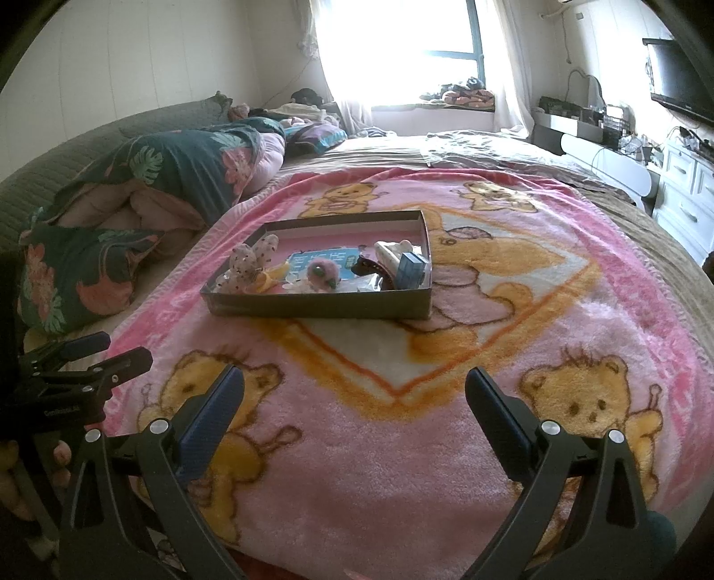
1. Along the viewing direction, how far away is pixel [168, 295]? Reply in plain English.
16.6 in, roughly.
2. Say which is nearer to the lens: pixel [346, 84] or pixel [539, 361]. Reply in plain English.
Should be pixel [539, 361].
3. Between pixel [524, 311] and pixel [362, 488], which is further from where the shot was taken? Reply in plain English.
pixel [524, 311]
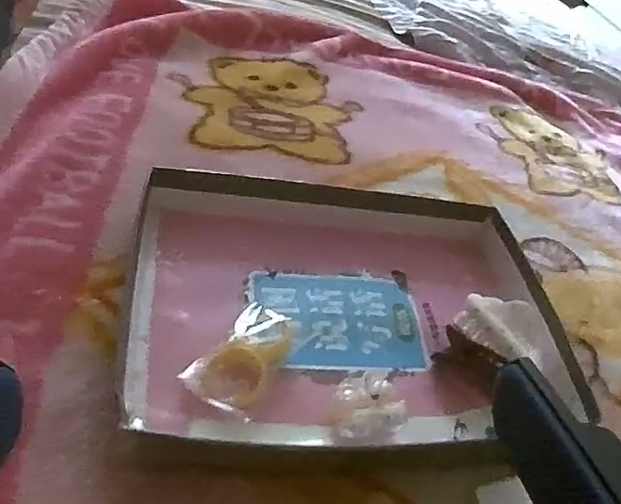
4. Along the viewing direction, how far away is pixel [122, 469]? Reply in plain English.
11.2 in, roughly.
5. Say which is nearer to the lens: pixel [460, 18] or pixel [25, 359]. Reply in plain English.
Should be pixel [25, 359].
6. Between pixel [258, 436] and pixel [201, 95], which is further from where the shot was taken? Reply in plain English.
pixel [201, 95]
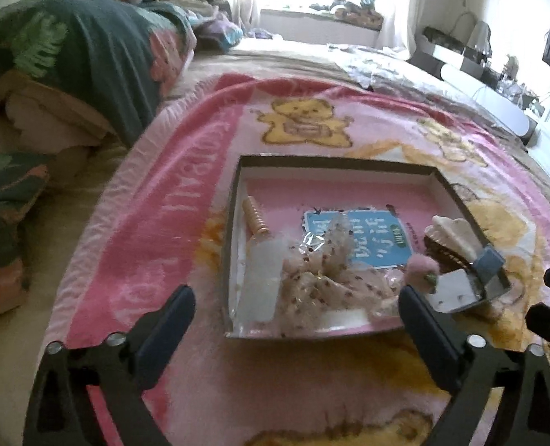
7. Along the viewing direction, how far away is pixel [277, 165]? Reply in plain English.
12.7 in, roughly.
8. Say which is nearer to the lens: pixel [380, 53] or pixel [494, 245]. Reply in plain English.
Should be pixel [494, 245].
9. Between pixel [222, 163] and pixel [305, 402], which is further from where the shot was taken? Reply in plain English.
pixel [222, 163]
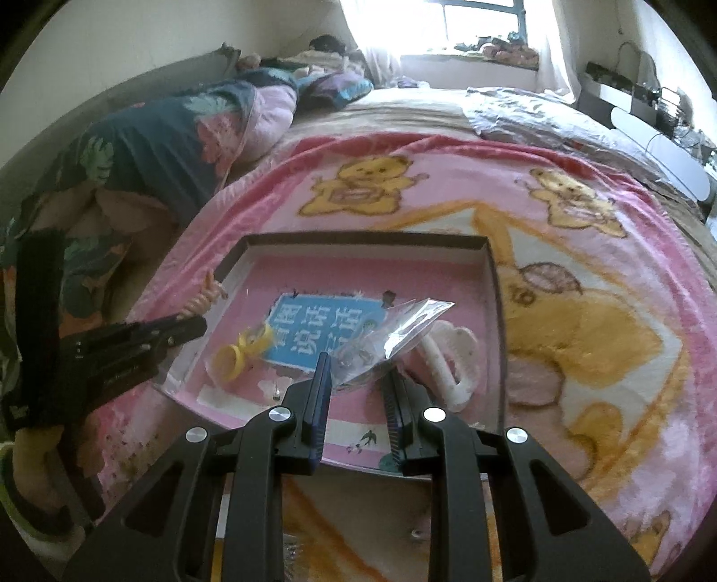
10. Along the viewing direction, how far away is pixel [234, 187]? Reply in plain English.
18.9 in, roughly.
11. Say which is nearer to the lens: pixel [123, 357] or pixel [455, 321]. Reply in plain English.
Should be pixel [123, 357].
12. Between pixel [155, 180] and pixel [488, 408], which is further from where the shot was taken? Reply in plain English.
pixel [155, 180]
